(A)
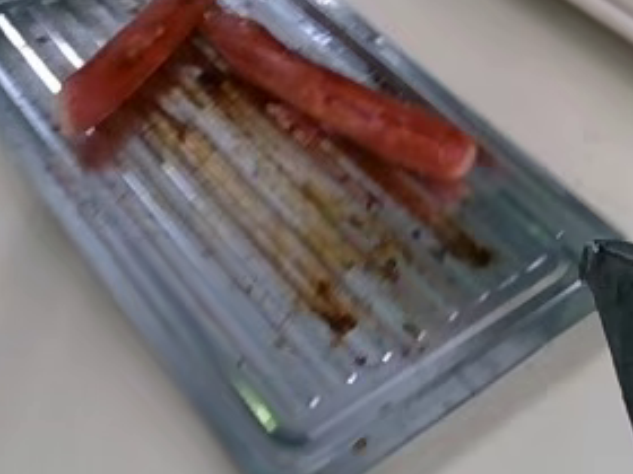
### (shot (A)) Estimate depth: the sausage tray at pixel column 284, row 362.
24.2 cm.

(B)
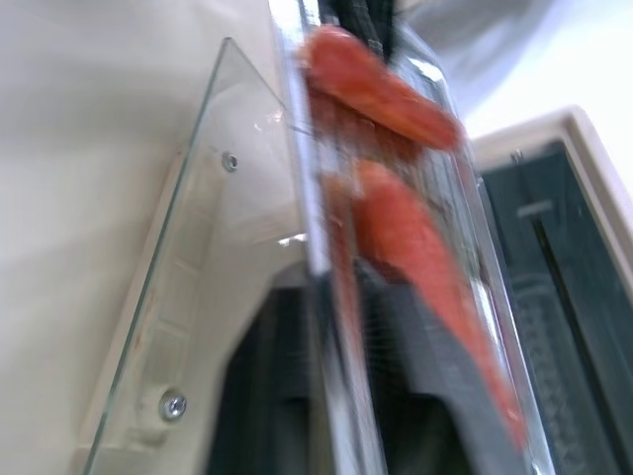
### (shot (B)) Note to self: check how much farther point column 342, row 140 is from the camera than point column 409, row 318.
5.9 cm.

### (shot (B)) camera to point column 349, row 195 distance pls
11.8 cm.

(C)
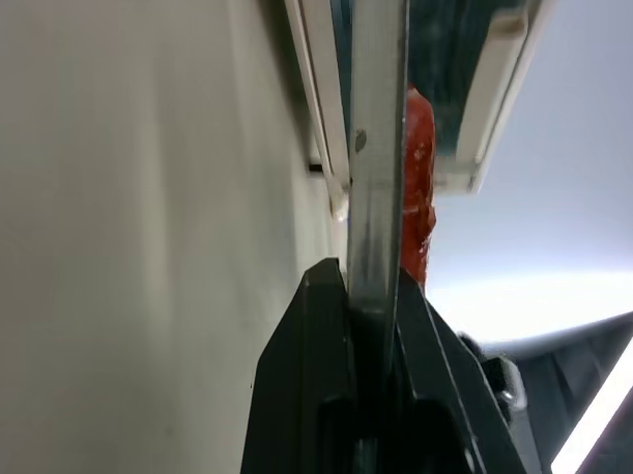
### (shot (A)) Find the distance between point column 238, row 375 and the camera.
23.7 cm.

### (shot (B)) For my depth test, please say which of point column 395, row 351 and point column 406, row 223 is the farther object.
Point column 406, row 223.

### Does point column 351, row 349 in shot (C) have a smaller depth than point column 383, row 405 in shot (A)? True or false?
True.

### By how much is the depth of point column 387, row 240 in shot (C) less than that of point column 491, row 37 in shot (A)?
30.3 cm.

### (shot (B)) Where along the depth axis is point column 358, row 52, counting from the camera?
11.9 cm.

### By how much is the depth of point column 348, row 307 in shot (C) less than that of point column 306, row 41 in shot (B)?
5.0 cm.

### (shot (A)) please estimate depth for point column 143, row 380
23.6 cm.

